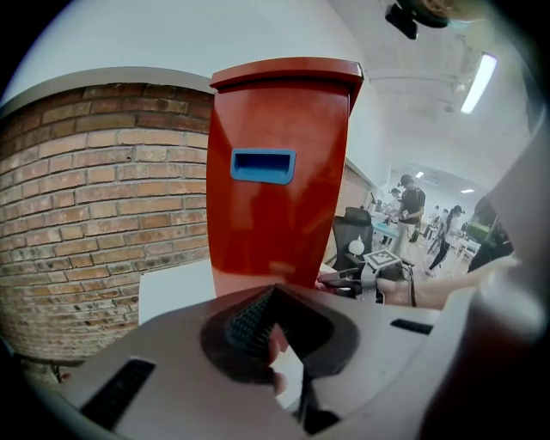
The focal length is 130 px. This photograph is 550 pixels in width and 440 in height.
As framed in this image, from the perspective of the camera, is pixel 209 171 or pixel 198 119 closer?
pixel 209 171

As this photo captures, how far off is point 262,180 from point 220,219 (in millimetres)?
87

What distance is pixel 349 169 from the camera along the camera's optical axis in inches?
54.71

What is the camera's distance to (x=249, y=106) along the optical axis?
12.6cm

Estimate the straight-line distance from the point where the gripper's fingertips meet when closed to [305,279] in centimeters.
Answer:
6.4

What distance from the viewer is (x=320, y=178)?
4.87 inches

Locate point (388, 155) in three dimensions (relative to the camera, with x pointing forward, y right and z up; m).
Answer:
(2.387, 2.803, 1.588)

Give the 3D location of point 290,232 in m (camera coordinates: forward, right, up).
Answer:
(0.148, 0.019, -0.014)

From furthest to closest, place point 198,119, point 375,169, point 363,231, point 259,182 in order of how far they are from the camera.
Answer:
point 375,169, point 363,231, point 198,119, point 259,182

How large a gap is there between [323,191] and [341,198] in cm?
156.9

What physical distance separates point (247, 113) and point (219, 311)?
7.68 inches

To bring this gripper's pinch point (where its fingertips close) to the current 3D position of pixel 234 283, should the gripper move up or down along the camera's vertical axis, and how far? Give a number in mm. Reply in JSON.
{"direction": "down", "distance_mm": 56}

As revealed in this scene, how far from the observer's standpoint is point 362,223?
1192 mm

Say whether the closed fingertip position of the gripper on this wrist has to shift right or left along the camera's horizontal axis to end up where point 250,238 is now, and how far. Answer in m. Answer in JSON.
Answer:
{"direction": "left", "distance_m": 0.039}

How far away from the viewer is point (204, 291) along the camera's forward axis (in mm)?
398

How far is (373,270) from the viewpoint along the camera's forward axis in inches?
8.29

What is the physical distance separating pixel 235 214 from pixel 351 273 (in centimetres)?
26.6

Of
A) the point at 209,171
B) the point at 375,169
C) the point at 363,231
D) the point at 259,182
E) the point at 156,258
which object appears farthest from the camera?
the point at 375,169

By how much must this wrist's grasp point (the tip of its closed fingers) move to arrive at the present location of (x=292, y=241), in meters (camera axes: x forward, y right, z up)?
(0.040, 0.014, 0.029)

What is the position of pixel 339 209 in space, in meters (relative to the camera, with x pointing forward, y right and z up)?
(1.543, 0.836, 0.140)

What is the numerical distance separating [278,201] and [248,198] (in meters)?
0.038

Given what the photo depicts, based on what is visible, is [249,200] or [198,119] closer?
[249,200]

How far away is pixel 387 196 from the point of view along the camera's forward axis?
261.8 centimetres

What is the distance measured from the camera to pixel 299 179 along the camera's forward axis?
130 mm

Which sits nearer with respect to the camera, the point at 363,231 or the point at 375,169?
the point at 363,231

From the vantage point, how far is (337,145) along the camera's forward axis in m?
0.111

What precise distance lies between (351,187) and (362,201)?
0.975 metres
